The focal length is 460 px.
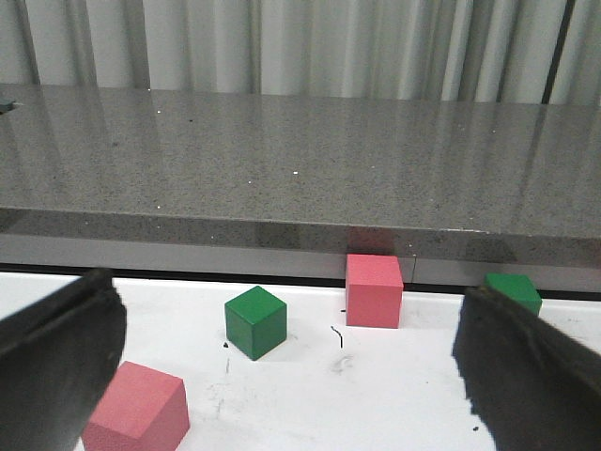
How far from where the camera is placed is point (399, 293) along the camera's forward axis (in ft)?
1.650

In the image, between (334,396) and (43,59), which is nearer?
(334,396)

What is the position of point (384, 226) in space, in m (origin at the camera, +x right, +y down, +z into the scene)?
(0.099, 0.026, 0.547)

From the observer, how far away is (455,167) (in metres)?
0.716

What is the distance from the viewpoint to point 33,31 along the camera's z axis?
1125mm

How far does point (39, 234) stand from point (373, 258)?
422 mm

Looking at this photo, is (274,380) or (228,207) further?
(228,207)

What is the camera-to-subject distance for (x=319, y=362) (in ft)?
1.577

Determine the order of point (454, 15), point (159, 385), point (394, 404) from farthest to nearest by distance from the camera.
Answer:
point (454, 15) > point (394, 404) > point (159, 385)

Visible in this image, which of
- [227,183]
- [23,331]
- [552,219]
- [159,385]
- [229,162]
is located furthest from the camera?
[229,162]

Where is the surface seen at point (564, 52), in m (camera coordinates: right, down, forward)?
(0.591, -0.342, 1.041)

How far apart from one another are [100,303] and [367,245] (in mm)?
493

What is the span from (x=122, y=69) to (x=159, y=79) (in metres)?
0.101

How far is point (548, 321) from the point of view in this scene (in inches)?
21.31

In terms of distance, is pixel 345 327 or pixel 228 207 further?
pixel 228 207

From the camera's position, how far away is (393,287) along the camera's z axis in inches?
19.67

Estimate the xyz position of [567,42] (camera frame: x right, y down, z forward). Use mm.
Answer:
(592, -360, 1032)

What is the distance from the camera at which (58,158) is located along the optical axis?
2.384ft

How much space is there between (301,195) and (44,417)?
0.549m

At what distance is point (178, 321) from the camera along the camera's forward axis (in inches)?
21.01

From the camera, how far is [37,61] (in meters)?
1.158

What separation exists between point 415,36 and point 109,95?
2.349 feet

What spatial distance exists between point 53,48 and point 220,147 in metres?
0.662
